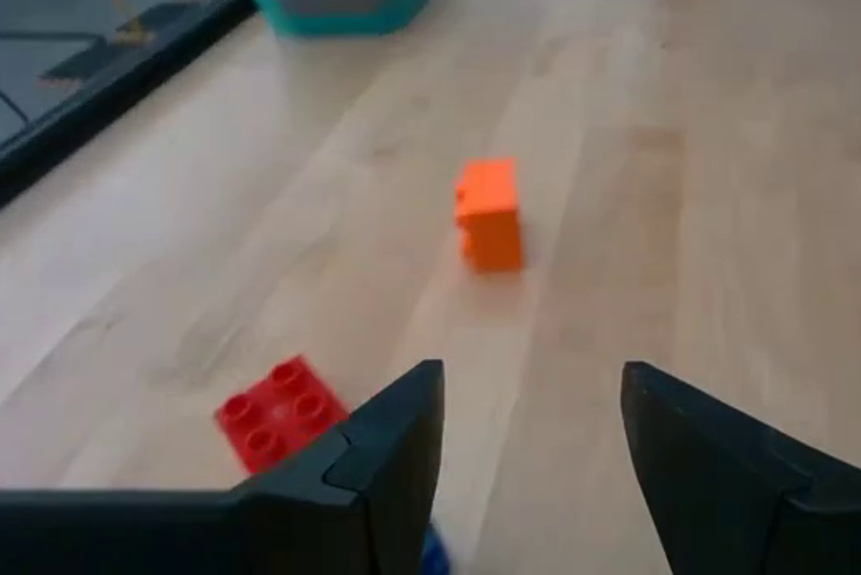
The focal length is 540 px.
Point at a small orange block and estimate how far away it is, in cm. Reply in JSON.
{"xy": [486, 193], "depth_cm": 19.9}
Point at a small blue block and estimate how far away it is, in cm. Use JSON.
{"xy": [442, 567], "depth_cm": 13.6}
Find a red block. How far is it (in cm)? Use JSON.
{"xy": [277, 416], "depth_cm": 15.6}
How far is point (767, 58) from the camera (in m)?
0.302
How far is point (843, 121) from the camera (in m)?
0.254
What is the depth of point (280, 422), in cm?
15.5
